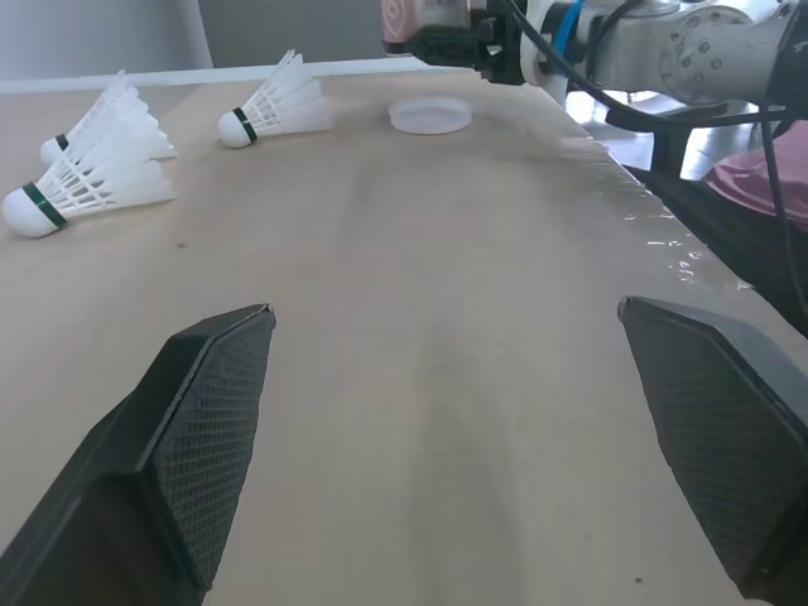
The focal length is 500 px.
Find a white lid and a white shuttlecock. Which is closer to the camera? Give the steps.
White lid: pixel (436, 114), depth ~ 41.0 cm
White shuttlecock: pixel (291, 104), depth ~ 37.1 cm
Compare the depths: 37.1 < 41.0
Closer to the camera: white shuttlecock
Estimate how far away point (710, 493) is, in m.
0.071
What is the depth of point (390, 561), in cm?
11.8
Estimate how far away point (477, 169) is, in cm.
31.6
